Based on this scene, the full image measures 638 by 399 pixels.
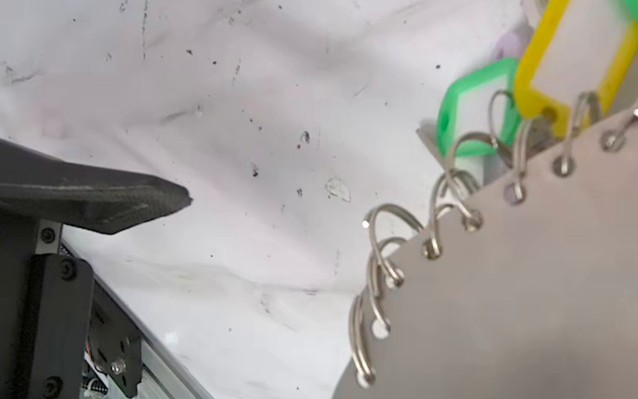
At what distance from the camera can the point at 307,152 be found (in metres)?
0.218

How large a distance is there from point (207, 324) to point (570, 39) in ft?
0.822

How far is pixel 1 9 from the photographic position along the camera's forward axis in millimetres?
415

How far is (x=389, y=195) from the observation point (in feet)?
0.635

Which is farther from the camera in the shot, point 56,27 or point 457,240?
point 56,27

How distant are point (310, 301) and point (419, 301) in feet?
0.469

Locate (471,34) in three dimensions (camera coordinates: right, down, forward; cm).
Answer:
(4.6, -4.5, 15.7)

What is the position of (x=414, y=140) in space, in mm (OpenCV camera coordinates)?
(33, -18, 180)

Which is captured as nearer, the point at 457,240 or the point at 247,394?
the point at 457,240

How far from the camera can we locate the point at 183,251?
31.3 cm

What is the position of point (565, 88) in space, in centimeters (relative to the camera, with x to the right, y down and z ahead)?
(6.1, -2.5, 12.8)

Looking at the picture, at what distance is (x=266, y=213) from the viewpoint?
24.8 cm

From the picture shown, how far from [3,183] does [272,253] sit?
12.3 centimetres

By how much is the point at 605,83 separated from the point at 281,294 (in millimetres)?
172

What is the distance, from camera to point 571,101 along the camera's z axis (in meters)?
0.127

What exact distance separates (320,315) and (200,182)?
9.6 cm

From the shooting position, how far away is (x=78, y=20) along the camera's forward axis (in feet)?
1.090

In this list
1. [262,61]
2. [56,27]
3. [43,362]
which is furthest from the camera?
[56,27]

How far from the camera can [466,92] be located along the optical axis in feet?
0.513

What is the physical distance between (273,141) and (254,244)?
53mm

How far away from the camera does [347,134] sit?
201 mm

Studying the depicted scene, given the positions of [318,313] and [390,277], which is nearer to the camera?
[390,277]

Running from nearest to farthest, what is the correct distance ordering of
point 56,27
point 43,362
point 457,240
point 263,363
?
point 457,240
point 43,362
point 263,363
point 56,27
